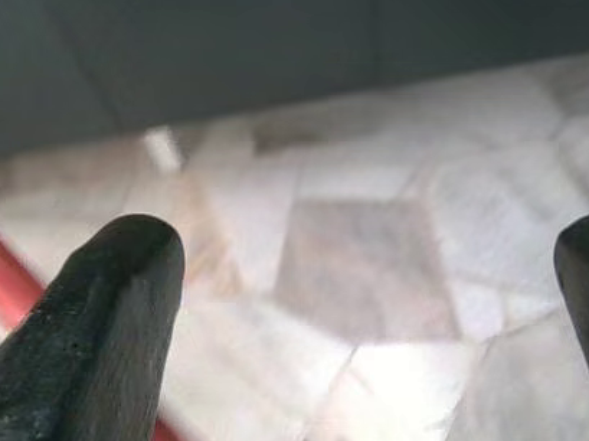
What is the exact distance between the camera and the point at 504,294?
2.808 ft

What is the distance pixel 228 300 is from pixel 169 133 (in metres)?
0.295

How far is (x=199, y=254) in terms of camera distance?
976 mm

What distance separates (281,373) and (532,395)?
0.350 meters

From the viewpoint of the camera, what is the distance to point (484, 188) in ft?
3.097

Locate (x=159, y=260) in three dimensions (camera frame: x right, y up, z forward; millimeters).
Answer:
(-20, -6, 90)

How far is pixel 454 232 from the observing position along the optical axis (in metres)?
0.916

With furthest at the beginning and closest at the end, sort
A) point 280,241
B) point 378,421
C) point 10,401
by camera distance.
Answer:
point 280,241, point 378,421, point 10,401

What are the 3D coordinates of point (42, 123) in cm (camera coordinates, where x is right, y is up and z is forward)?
(-35.2, 13.7, 84.4)

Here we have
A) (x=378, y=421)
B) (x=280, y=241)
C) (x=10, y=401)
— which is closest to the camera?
(x=10, y=401)

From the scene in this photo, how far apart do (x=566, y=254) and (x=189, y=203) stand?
962mm

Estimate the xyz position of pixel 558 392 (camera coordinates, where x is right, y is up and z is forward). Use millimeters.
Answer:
(359, -235, 778)

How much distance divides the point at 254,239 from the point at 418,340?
1.019 ft

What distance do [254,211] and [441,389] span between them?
41.6cm

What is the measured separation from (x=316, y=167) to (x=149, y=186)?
0.301 meters

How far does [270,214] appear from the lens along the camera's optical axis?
0.991m

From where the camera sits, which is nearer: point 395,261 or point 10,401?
point 10,401

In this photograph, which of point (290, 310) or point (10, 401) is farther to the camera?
point (290, 310)

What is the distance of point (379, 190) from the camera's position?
0.975 meters

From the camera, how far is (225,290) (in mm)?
937

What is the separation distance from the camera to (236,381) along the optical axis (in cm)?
86.2

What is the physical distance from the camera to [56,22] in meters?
0.693

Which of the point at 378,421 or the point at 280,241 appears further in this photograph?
the point at 280,241
